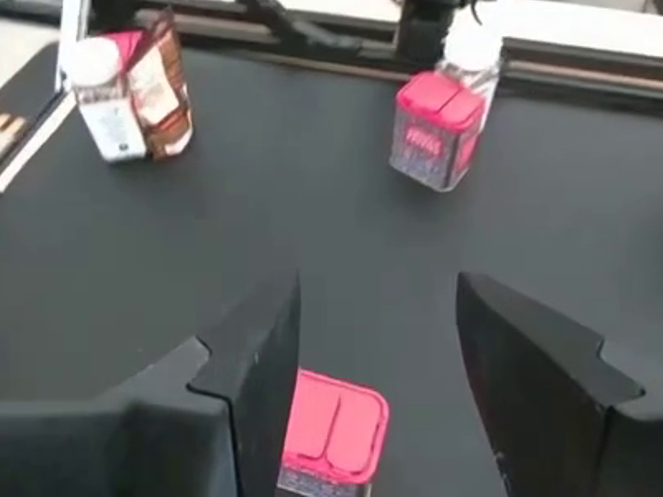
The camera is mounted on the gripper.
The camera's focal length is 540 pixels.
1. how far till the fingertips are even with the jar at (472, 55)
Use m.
0.359 m.
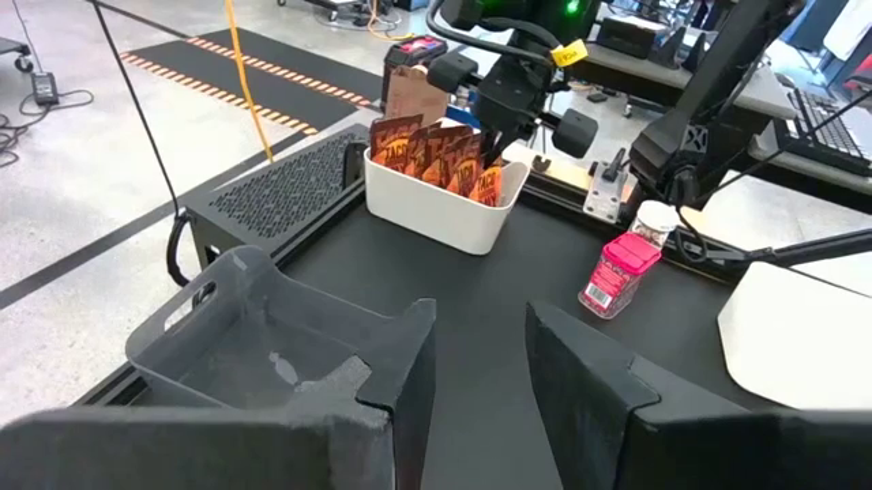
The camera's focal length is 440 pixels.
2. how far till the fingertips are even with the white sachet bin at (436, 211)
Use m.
0.427 m.
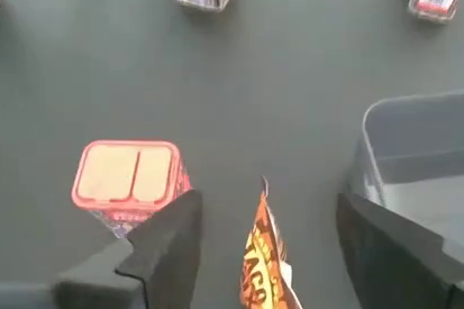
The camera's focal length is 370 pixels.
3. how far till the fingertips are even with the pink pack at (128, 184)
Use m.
0.110 m.
